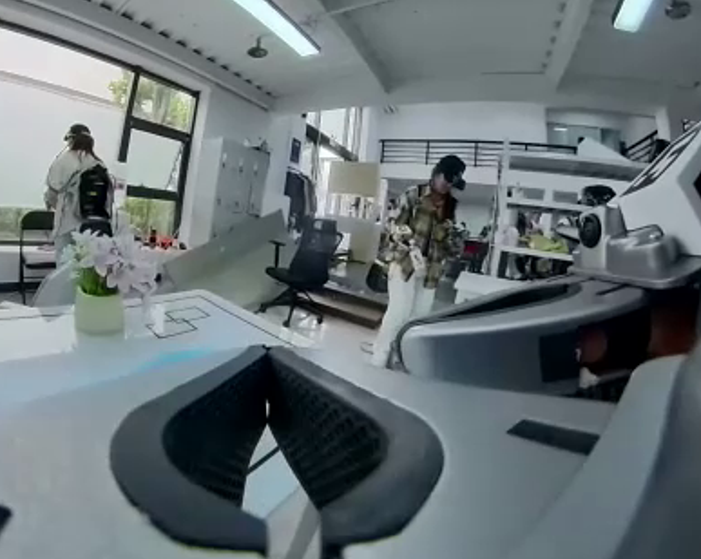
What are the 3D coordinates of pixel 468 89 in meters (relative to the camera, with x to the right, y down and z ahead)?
(1.484, -2.035, 2.698)

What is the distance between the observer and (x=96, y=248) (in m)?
0.357

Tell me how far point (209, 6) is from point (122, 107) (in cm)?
153.2

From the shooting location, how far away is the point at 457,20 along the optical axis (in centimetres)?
174.6

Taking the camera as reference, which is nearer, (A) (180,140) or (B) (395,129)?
(A) (180,140)

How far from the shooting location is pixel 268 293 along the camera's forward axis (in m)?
2.937

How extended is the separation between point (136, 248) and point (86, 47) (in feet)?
10.301

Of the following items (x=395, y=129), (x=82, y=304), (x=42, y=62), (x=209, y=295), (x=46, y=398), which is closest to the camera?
(x=46, y=398)

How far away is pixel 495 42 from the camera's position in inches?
78.07

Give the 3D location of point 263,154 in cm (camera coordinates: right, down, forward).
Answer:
(-112.5, -168.6, 330.7)

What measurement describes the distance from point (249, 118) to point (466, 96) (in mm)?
2966

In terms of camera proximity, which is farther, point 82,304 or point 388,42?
point 388,42

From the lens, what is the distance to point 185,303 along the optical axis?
66.8 cm

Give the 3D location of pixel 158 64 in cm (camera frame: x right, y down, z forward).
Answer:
(-199.9, -234.3, 187.7)

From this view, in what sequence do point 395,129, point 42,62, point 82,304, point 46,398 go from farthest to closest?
point 395,129
point 42,62
point 82,304
point 46,398

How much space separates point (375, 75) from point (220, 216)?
8.036 feet

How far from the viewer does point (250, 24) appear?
1.765 meters

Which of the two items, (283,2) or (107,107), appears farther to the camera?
(107,107)

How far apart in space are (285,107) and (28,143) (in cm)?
343.4

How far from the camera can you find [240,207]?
3.181m

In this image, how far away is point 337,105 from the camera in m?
3.269

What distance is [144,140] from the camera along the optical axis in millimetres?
2290

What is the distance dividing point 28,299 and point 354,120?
19.521ft
